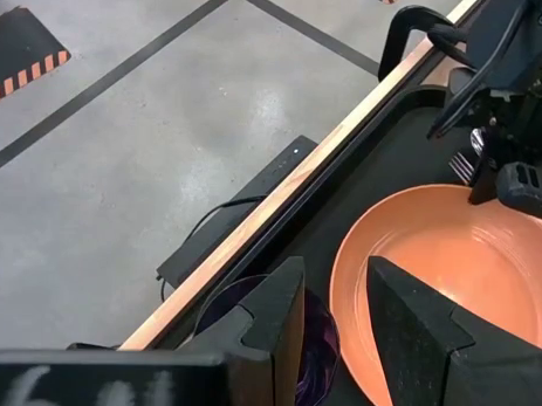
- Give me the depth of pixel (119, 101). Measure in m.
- Approximately 1.71 m
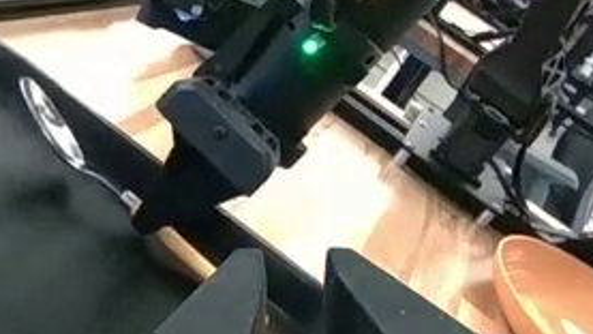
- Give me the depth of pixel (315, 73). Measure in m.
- Approximately 0.33 m
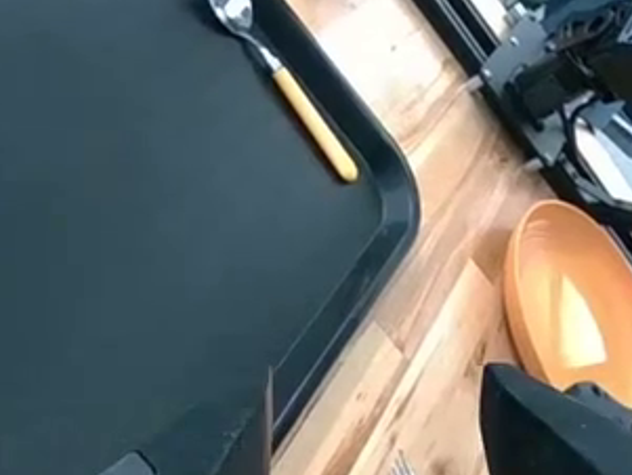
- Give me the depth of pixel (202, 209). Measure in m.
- Approximately 0.43 m
